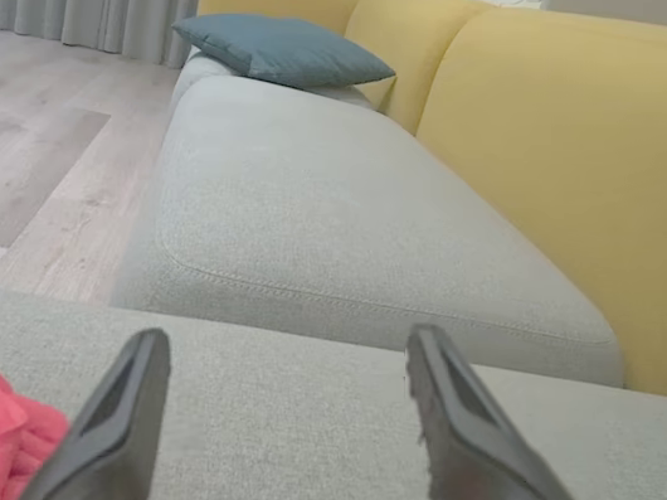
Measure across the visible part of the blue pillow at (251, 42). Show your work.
True size ≈ 64.2 cm
Edges: (174, 25), (392, 75)
Apparent size = √((392 - 174)² + (75 - 25)²) = 224 px
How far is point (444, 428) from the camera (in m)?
0.081
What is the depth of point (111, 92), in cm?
258.4
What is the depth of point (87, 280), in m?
1.163
